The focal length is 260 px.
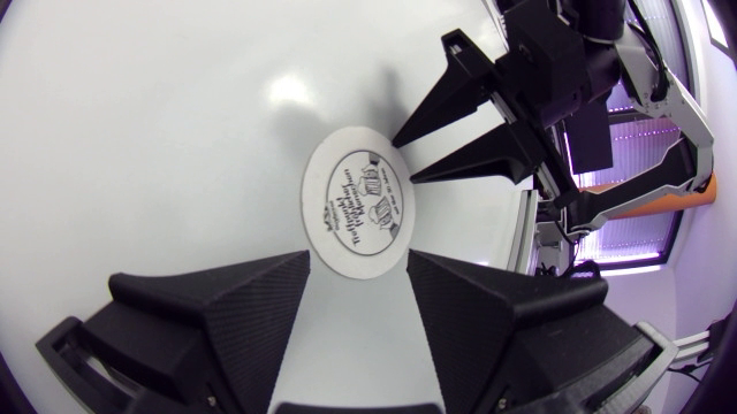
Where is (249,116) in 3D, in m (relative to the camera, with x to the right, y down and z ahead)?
(-0.056, -0.037, 0.125)

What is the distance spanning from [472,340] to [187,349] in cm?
7.3

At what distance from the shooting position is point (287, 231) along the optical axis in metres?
0.134

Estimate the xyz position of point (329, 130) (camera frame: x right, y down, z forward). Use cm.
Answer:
(-1.6, -3.5, 16.0)

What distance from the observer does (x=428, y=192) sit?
0.744 ft

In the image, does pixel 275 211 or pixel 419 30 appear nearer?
pixel 275 211

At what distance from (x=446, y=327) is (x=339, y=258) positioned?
8.6 centimetres

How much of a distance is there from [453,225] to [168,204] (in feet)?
0.798

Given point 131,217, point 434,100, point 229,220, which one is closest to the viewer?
point 131,217

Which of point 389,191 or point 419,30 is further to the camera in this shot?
point 419,30

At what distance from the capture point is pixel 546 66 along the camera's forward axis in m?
0.100

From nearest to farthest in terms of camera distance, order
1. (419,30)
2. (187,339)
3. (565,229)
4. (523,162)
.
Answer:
(187,339), (523,162), (419,30), (565,229)

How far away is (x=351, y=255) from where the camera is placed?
0.160 metres

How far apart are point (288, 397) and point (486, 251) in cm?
29.6

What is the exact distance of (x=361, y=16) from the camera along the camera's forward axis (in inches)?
7.72

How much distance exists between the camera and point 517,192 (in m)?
0.463

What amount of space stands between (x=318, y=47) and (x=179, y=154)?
0.116 meters

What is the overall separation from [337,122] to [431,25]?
0.792 ft

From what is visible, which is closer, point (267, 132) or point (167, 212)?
point (167, 212)

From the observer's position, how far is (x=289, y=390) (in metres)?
0.117

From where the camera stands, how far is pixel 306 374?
0.414 feet

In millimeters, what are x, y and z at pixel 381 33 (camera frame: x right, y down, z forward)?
(24, -142, 212)

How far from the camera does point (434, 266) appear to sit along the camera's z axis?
0.308ft
